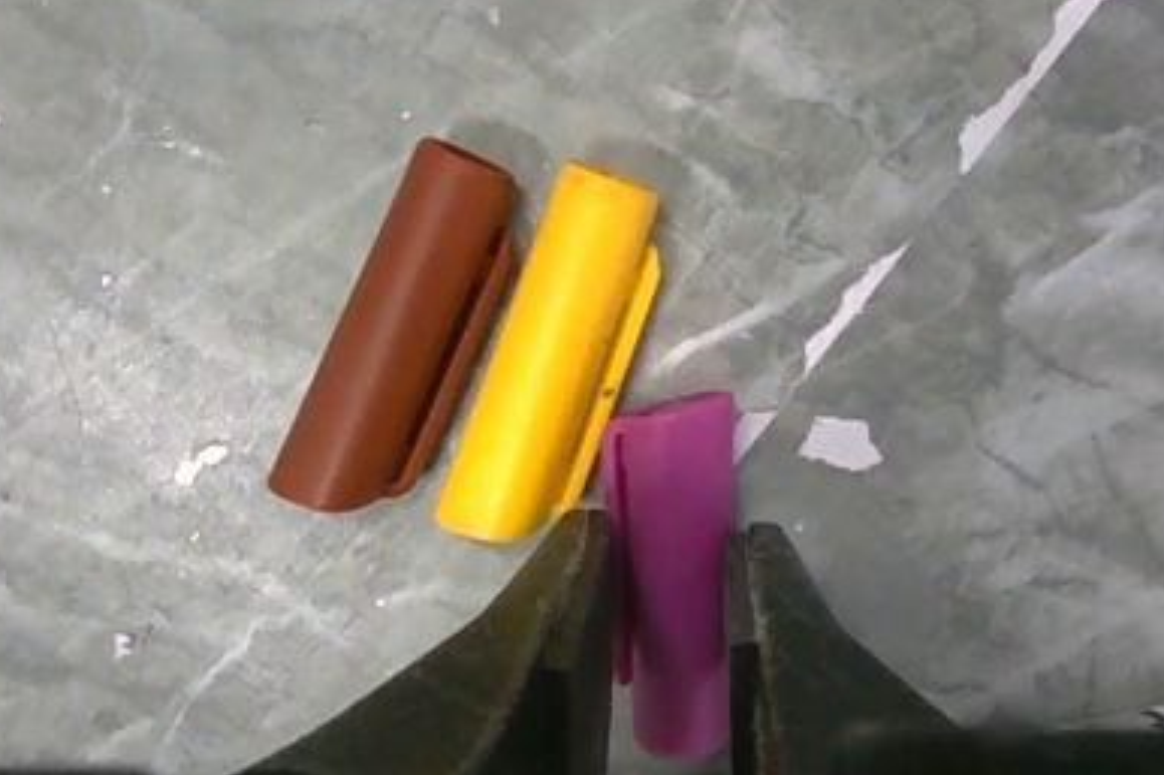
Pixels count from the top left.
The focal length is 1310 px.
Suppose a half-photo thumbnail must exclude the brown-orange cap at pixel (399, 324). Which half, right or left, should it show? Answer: Right
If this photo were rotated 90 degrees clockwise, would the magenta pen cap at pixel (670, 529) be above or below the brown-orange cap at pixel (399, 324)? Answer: Below
